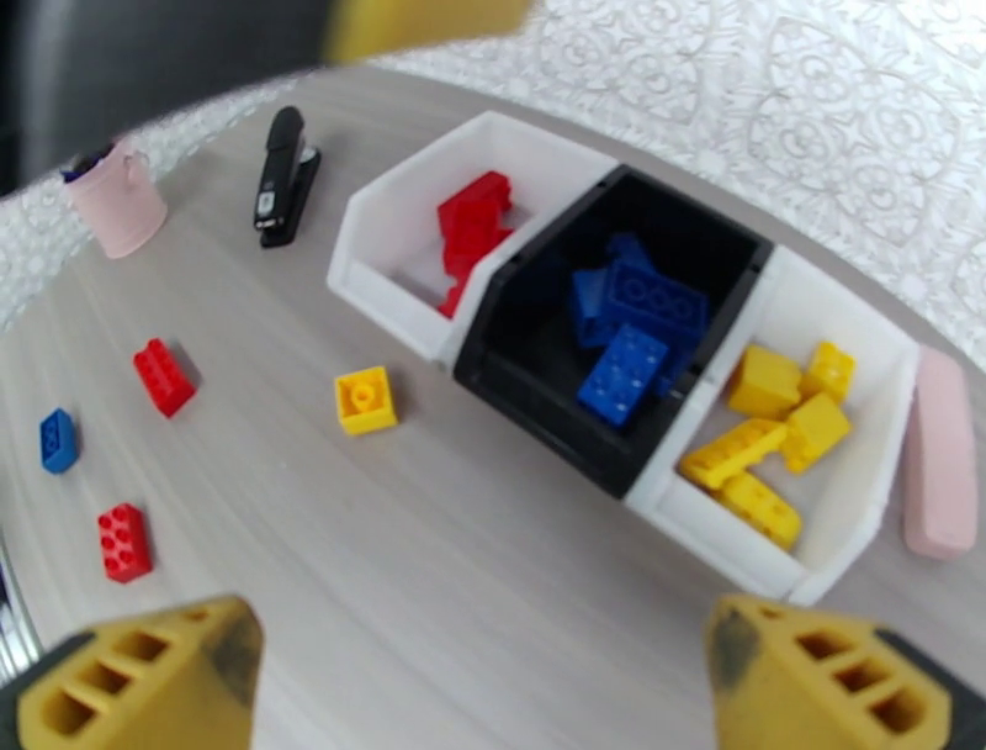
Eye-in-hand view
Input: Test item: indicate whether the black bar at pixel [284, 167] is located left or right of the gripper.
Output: It's left for the black bar at pixel [284, 167].
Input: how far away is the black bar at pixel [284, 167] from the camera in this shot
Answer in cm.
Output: Roughly 41 cm.
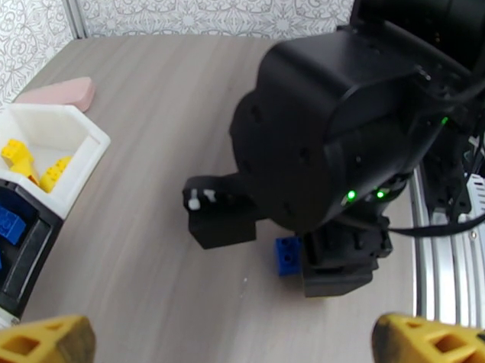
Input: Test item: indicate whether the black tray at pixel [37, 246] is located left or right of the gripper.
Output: It's left for the black tray at pixel [37, 246].
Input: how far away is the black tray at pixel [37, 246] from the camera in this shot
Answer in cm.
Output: Roughly 28 cm.
